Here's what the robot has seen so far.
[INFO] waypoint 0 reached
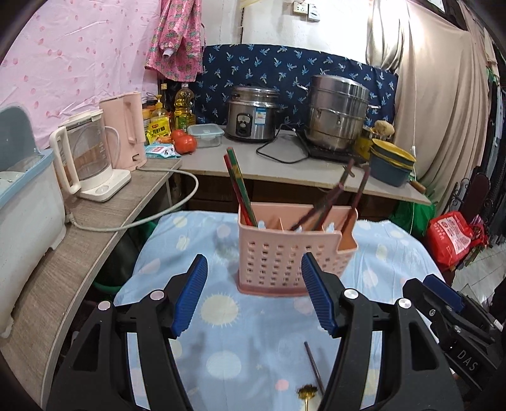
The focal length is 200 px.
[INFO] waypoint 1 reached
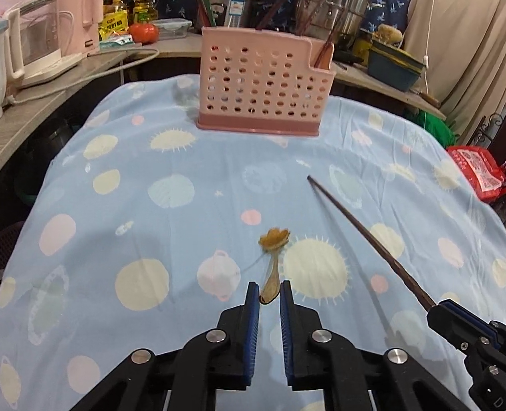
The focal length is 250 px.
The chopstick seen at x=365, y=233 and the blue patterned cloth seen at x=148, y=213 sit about 0.217 metres from each other.
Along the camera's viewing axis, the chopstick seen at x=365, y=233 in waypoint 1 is 0.235 metres out.
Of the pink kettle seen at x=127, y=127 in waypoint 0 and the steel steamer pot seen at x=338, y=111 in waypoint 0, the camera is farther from the steel steamer pot.
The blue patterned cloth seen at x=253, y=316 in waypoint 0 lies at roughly 0.273 metres from the camera.
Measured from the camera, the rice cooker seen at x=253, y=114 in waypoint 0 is 0.779 metres away.
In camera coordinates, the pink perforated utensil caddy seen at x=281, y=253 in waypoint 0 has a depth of 0.254 metres.
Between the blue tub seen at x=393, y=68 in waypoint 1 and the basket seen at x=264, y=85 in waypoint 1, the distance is 0.657 metres.
